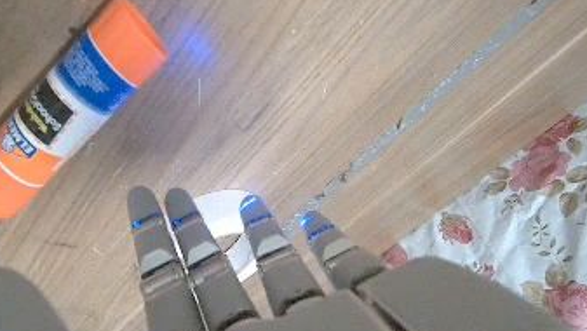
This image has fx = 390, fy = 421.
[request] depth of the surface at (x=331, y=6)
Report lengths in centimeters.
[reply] Roughly 22.0 cm.
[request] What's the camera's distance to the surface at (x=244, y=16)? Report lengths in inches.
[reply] Depth: 7.7 in.
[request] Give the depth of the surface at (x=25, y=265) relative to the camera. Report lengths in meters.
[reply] About 0.219 m from the camera.
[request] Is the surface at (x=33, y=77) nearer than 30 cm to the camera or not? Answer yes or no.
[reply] Yes
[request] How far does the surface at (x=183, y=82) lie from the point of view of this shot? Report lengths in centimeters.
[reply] 19.9 cm.
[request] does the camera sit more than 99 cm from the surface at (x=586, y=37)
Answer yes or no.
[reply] No
